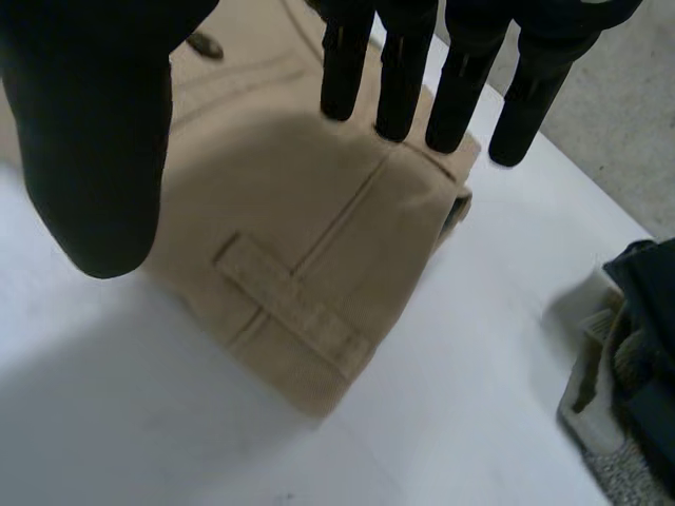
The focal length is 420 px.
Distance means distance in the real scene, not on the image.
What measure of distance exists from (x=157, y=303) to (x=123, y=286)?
0.040 feet

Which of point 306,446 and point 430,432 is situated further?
point 430,432

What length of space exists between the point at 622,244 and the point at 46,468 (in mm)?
517

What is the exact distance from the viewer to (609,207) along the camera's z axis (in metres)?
0.508

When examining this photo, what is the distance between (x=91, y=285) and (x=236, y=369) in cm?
5.5

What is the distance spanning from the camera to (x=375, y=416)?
0.157m

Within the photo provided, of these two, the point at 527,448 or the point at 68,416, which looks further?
the point at 527,448

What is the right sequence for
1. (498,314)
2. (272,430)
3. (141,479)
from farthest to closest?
1. (498,314)
2. (272,430)
3. (141,479)

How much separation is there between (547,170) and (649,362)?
31.0 centimetres

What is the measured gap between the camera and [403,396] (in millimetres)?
169

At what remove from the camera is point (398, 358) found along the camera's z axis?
181mm

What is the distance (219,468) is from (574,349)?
22.8 cm

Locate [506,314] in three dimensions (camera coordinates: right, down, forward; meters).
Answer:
(0.101, 0.038, 0.242)

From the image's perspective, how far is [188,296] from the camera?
0.147 m

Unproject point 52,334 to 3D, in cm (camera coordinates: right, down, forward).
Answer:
(-8.2, 2.5, 12.0)

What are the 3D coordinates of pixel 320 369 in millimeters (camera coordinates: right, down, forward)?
(-5, 43, 150)

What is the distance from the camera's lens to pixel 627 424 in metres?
0.192

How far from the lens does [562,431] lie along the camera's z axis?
0.204 metres

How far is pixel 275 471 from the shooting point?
128 mm

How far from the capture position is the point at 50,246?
0.136 m

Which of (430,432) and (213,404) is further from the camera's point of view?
(430,432)

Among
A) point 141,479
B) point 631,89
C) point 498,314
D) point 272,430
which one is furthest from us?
point 631,89

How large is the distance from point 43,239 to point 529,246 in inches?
11.91
